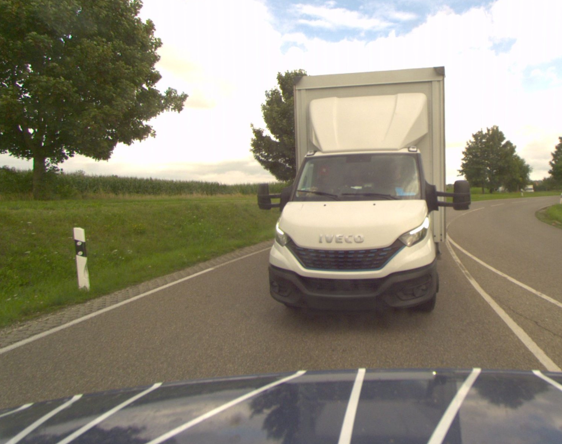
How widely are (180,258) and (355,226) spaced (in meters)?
6.42

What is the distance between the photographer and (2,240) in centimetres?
838

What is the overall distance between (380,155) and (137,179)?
30.1m

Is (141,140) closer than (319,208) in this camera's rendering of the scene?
No

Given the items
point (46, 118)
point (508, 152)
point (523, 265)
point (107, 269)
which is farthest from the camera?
point (508, 152)

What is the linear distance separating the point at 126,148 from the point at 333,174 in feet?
46.2

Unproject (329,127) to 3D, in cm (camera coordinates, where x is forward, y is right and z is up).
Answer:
(521, 81, 147)

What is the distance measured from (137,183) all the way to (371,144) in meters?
29.9

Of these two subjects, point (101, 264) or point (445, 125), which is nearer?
point (445, 125)

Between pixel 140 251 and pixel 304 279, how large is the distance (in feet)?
23.6

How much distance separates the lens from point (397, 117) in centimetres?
504

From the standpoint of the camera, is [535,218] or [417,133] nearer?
[417,133]

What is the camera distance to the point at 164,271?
8.12 meters

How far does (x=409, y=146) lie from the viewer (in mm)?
4785

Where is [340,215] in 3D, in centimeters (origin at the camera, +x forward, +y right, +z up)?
(411, 77, 8)

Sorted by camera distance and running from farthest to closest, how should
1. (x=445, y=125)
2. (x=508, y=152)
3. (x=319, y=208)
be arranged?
(x=508, y=152)
(x=445, y=125)
(x=319, y=208)

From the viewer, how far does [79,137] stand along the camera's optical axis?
14.8 metres

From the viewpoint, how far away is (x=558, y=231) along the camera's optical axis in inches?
450

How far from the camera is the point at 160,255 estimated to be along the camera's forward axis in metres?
10.0

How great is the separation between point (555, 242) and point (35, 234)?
13695mm

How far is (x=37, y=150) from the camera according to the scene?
1629 centimetres

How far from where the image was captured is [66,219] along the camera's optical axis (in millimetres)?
9831

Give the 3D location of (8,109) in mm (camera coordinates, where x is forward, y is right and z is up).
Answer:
(13055, -8250, 3642)
